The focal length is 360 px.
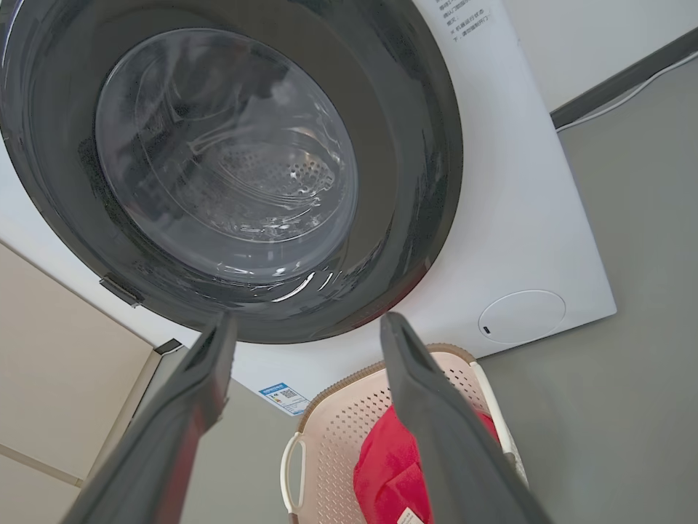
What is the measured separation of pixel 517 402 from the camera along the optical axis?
55.0 cm

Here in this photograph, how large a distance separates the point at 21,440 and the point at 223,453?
0.795 metres

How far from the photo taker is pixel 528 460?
0.484m

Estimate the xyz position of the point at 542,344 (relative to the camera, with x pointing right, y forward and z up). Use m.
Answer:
(0.306, 0.593, -0.132)

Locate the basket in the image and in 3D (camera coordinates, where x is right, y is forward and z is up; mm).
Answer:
(341,429), at (-13, 601, -291)

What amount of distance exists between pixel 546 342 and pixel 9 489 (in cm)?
154.9

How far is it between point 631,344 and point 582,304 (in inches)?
3.16

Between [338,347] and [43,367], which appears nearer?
[338,347]

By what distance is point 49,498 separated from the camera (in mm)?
1001

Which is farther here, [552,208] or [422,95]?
[552,208]

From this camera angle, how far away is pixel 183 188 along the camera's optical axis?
1.491 ft

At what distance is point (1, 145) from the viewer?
0.395 m

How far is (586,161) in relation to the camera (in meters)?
0.826

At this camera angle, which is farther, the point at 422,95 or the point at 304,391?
the point at 304,391

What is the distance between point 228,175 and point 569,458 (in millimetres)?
562

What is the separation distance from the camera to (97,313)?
1448 millimetres

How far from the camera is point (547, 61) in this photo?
880 millimetres

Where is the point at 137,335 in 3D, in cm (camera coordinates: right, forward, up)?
(-101.7, 158.1, -34.8)
